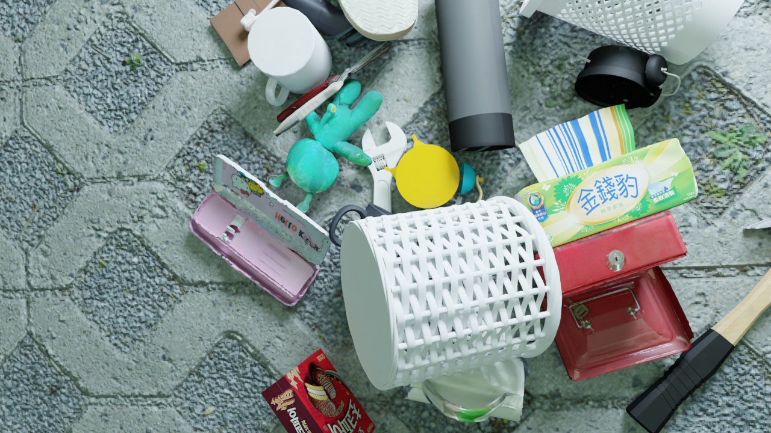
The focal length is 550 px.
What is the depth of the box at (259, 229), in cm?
77.4
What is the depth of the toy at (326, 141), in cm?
75.3
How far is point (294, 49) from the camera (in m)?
0.711
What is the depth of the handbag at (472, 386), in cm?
66.6
